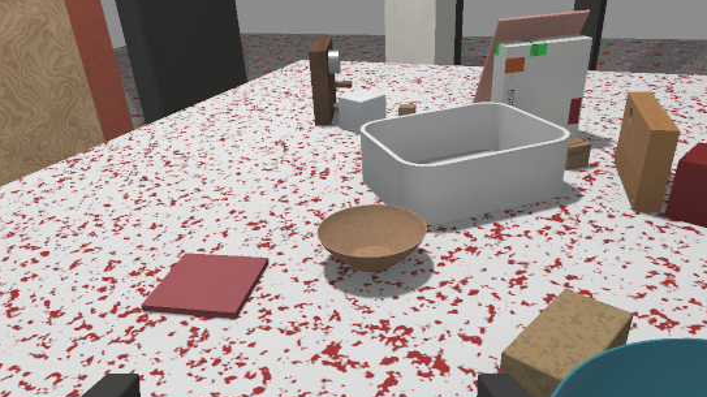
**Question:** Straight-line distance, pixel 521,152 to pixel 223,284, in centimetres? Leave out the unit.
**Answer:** 29.7

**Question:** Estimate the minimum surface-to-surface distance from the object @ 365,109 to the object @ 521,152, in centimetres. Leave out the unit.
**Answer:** 12.2

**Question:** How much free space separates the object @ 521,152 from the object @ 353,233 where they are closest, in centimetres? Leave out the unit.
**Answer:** 2.8

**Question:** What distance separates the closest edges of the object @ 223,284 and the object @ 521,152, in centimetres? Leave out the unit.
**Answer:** 13.9

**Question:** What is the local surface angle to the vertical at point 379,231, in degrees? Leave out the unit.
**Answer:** 45

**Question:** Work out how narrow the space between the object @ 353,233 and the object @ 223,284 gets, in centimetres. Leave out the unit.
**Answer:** 5.1

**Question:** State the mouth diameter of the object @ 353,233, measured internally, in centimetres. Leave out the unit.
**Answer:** 8.9

